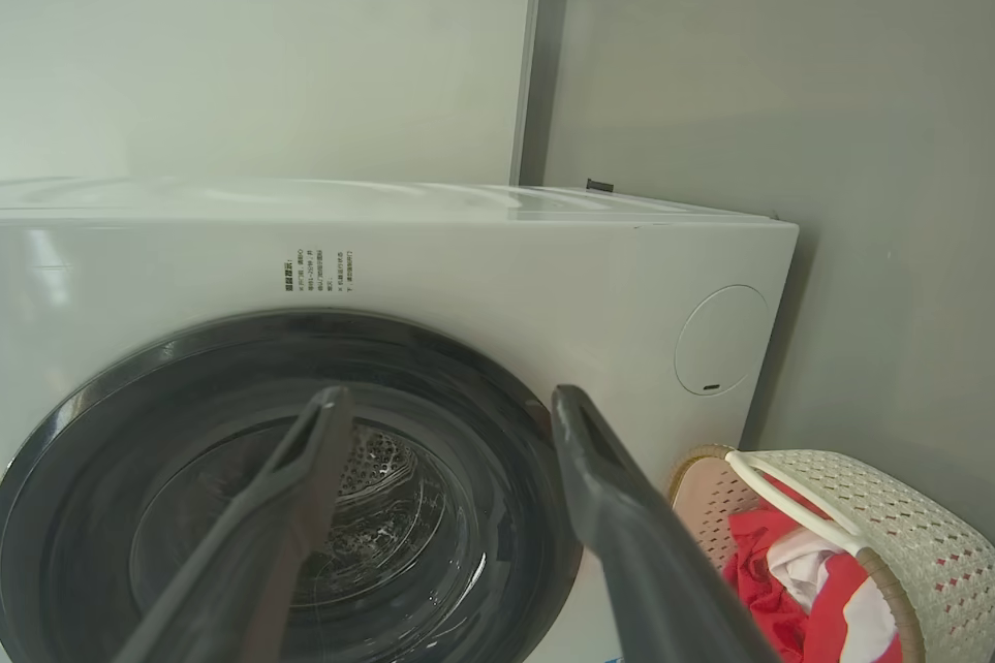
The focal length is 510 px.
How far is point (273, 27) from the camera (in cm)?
77.9
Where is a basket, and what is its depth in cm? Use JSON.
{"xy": [932, 564], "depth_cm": 31.9}
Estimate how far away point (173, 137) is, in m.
0.80
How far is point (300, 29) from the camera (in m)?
0.79
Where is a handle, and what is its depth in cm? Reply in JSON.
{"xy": [744, 461], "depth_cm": 42.0}
